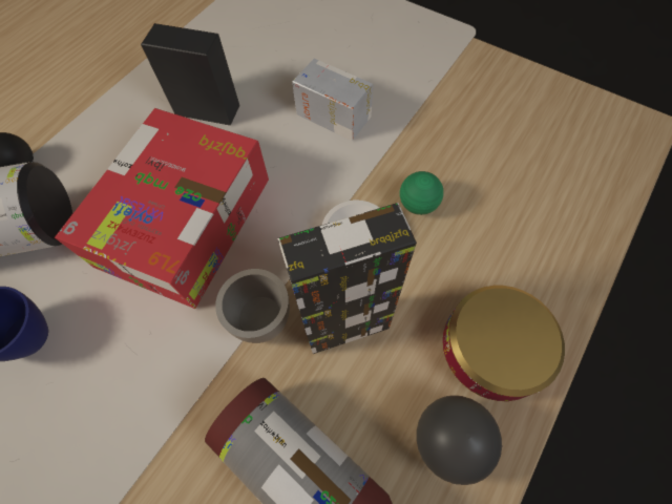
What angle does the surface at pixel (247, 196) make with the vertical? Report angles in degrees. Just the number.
0

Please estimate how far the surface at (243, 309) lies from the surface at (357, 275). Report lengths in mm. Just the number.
164

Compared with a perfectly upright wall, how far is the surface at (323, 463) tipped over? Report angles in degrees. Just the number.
57

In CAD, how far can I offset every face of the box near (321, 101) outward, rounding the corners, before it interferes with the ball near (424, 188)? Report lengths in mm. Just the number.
79

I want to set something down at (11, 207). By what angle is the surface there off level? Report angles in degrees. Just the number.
34

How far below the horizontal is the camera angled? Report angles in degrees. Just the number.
64

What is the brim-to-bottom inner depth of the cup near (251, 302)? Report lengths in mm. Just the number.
36

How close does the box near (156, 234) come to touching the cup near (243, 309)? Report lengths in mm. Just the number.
29

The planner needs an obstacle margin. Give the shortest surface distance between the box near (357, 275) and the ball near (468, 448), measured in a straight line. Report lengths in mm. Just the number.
66

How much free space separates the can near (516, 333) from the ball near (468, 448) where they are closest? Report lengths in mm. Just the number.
12

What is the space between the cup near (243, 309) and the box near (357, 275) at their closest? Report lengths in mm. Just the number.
9

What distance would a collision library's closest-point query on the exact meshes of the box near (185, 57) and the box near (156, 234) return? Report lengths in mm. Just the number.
42

